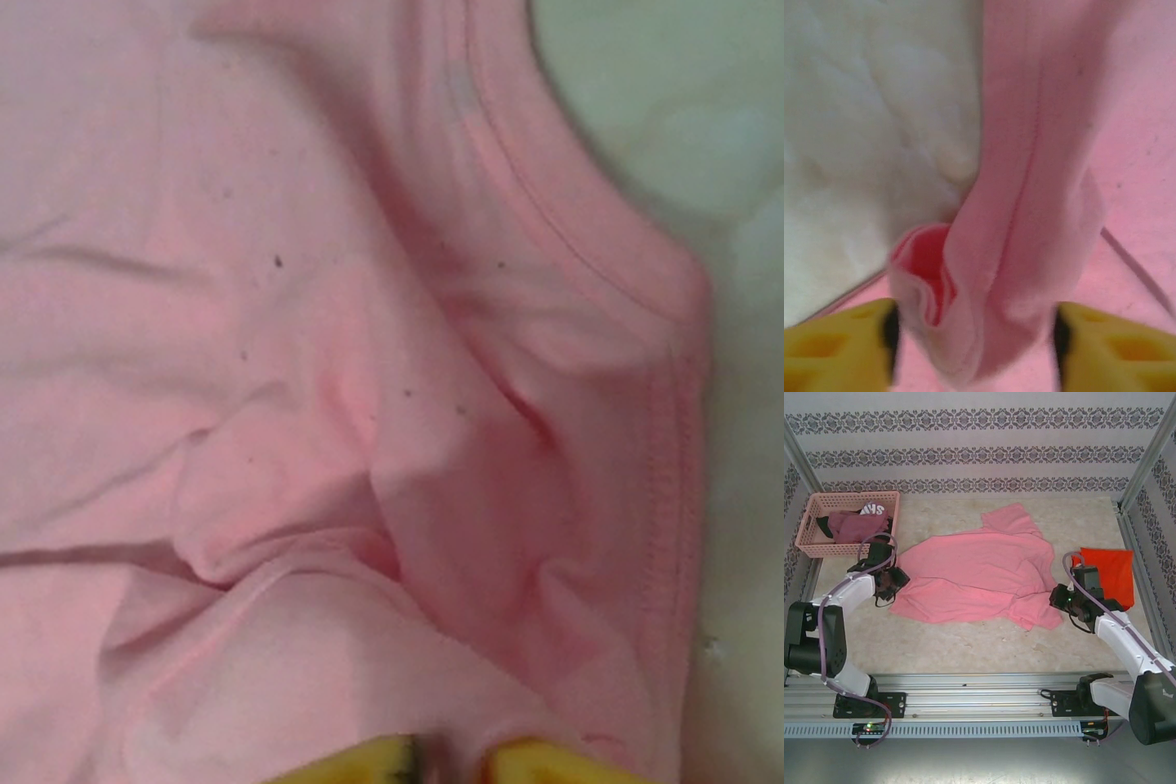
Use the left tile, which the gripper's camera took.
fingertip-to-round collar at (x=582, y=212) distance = 13.2 centimeters.
